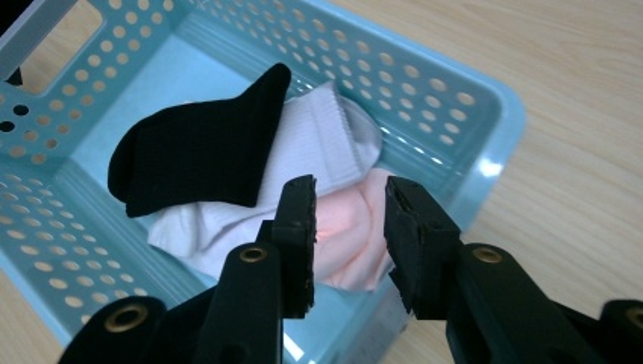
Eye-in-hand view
Seen from the camera, the black sock at (x=196, y=149) lies at a depth of 222 millimetres.
Of pixel (x=385, y=23) and pixel (x=602, y=196), the camera is farther from pixel (x=385, y=23).
The black sock at (x=196, y=149) and pixel (x=385, y=23) sit about 174 millimetres from each other.
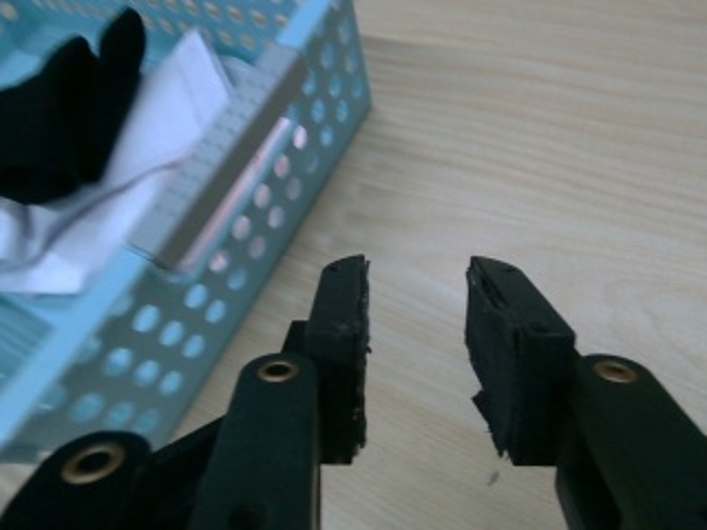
Seen from the camera, the basket at (x=226, y=232) lies at a depth of 173 millimetres.
Of pixel (x=560, y=56) and pixel (x=16, y=51), the camera is farther from pixel (x=16, y=51).
The basket at (x=226, y=232) and pixel (x=593, y=361) sit about 133 millimetres from each other.
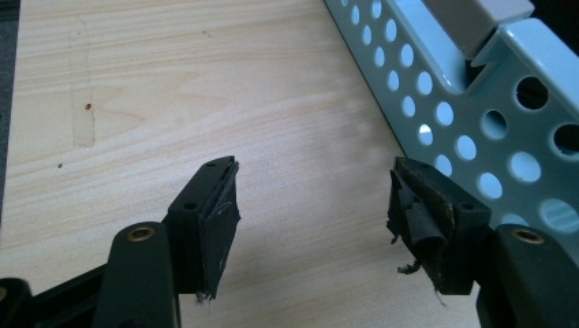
Seen from the camera, the basket wall at (x=477, y=116) lies at a depth of 95 millimetres.
Of pixel (x=256, y=78) and pixel (x=387, y=63), the camera is farther from pixel (x=256, y=78).
The basket wall at (x=477, y=116) and pixel (x=83, y=48) sit about 198 millimetres from each other.
